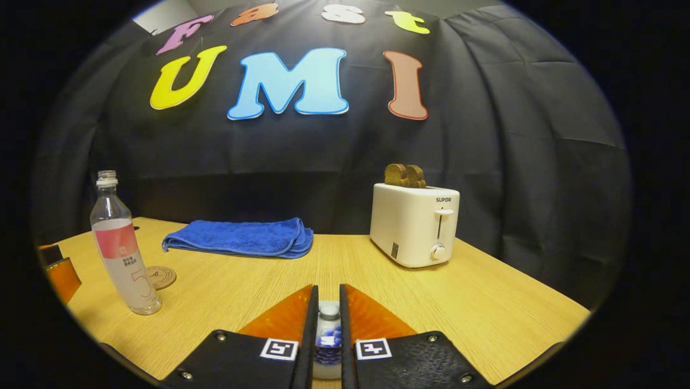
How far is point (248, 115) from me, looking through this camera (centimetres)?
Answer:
47.1
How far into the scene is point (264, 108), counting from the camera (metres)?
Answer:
0.479
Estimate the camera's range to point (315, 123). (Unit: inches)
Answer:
20.0
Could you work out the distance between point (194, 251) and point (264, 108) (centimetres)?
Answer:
45.0
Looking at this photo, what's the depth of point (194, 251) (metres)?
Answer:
0.330
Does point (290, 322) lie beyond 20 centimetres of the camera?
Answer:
No.
